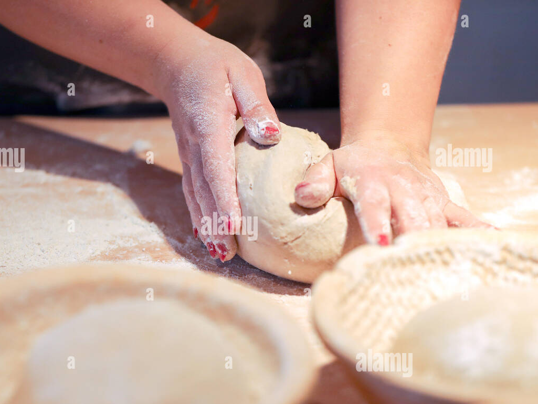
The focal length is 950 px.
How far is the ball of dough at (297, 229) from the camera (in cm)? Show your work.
Opposite edges: (300, 127), (300, 282)
Actual span ≈ 11.1 cm
Span in the image = 282 - 127 = 155 px
Depth = focal length * actual span / span in the image = 950 * 11.1 / 155 = 68.0 cm
